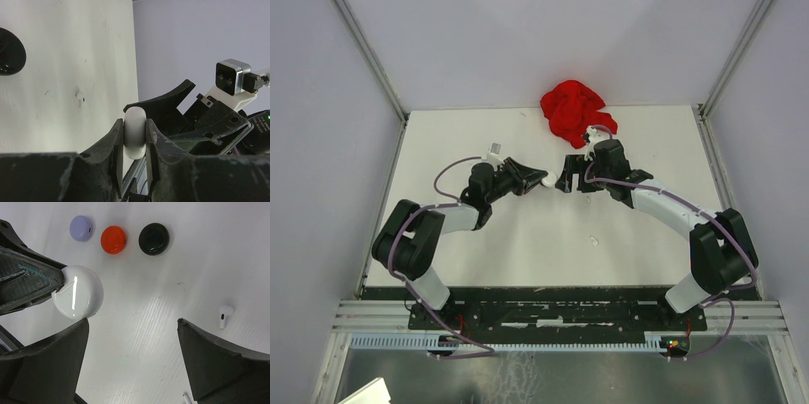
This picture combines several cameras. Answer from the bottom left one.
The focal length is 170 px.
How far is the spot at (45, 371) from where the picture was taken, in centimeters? Around 7.7 centimeters
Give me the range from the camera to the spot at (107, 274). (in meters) Around 0.313 meters
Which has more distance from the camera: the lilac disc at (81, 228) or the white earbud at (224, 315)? The lilac disc
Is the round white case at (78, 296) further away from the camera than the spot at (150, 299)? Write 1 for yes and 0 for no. 0
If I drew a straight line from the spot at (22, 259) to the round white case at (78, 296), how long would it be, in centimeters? Around 5.6 centimeters
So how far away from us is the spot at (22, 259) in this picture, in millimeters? Around 136 millimeters
